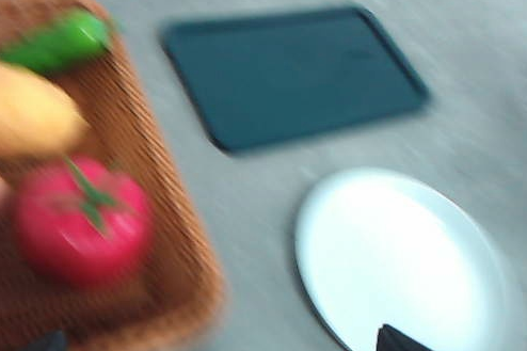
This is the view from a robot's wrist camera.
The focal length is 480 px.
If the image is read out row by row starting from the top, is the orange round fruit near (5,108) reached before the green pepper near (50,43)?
no
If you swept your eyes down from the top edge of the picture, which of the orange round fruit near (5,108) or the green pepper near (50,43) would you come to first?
the green pepper
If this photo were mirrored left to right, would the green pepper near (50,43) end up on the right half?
yes
